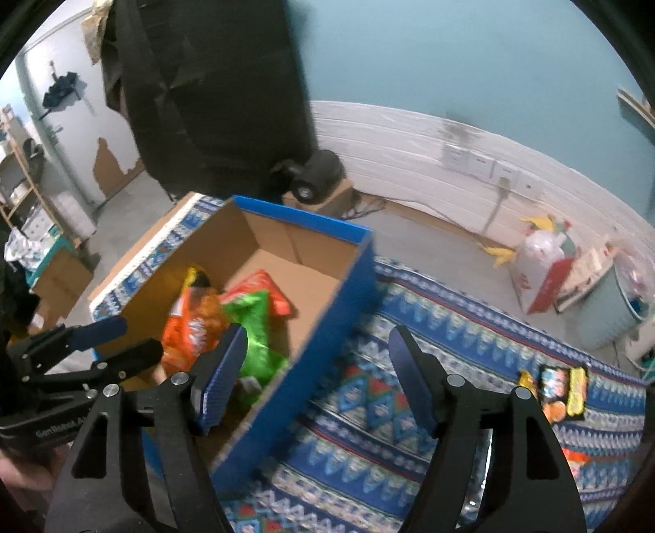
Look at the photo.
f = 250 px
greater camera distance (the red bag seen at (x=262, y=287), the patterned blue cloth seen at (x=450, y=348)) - the red bag
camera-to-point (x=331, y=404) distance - 23.9 centimetres
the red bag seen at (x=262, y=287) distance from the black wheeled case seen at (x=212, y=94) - 56.6 centimetres
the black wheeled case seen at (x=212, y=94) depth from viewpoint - 52.1 centimetres
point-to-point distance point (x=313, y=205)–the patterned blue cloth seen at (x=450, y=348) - 71.6 centimetres
